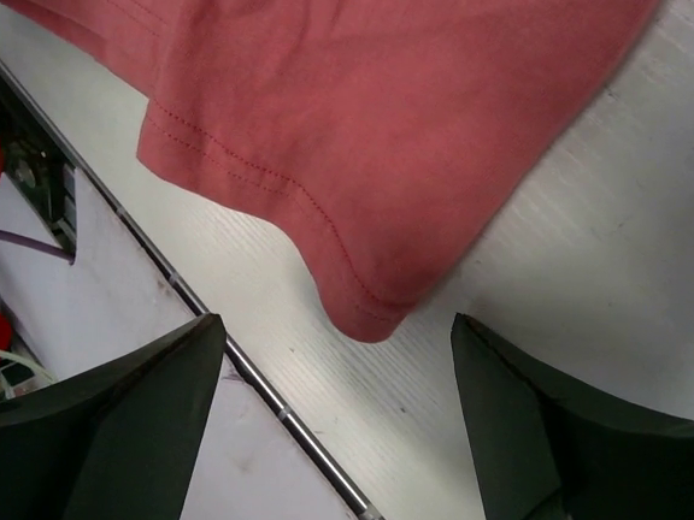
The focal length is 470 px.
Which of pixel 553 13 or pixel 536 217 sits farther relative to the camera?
pixel 536 217

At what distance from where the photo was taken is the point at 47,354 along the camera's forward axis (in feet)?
1.89

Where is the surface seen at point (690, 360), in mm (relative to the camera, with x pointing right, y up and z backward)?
(81, -24, -107)

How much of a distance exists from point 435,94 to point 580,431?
0.09 m

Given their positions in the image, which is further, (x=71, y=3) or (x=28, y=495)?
(x=71, y=3)

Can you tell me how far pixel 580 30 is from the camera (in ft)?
0.31

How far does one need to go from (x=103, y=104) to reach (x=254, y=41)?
0.13 metres

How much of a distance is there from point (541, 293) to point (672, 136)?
1.91 inches

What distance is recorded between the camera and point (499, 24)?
10.6 centimetres

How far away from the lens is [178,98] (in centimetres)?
15.5

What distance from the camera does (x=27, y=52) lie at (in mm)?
274

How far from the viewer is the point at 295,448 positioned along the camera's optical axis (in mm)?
238

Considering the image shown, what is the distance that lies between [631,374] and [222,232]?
16.7 cm

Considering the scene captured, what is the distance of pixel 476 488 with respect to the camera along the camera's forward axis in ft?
0.56

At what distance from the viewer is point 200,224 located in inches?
8.83

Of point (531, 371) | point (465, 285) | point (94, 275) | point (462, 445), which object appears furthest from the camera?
point (94, 275)

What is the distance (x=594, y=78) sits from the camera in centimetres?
9.6

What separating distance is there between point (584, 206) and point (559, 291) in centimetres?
2.4

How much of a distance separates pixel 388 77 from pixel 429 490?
15.8 centimetres

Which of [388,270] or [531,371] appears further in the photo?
[388,270]

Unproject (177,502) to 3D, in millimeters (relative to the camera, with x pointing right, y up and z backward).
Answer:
(-40, -58, -111)

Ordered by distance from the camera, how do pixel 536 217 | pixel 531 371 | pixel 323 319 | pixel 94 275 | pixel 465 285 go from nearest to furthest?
1. pixel 531 371
2. pixel 536 217
3. pixel 465 285
4. pixel 323 319
5. pixel 94 275

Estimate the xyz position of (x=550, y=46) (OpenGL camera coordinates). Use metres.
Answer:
(0.043, 0.046, -0.100)
